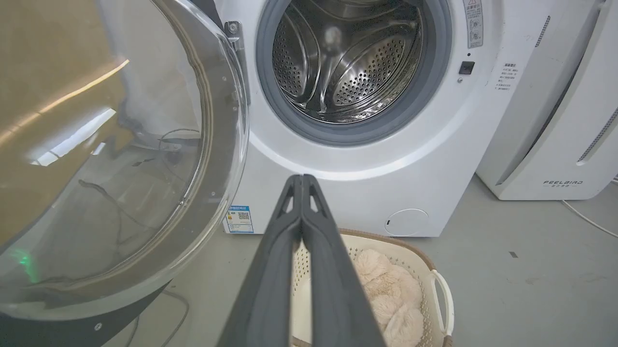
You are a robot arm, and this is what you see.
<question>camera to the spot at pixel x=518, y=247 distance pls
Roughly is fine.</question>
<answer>approximately 66 centimetres</answer>
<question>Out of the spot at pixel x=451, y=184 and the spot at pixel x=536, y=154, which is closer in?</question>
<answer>the spot at pixel x=451, y=184</answer>
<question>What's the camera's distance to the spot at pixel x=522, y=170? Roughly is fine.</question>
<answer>approximately 72 centimetres</answer>
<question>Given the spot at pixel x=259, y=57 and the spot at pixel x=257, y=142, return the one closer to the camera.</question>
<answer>the spot at pixel x=259, y=57</answer>
